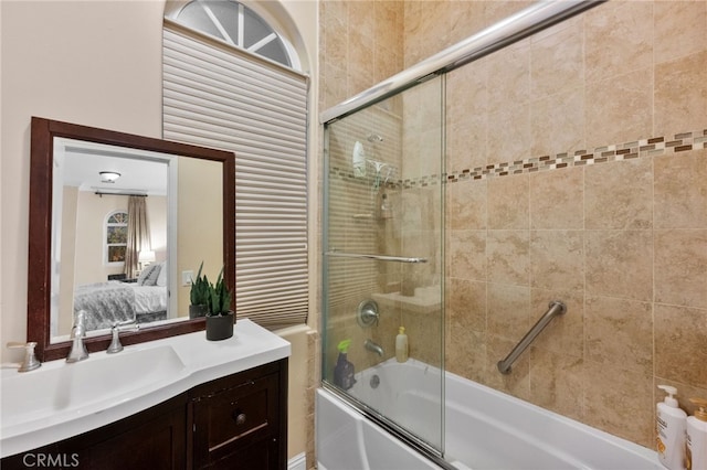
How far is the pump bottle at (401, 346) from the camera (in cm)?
156.0
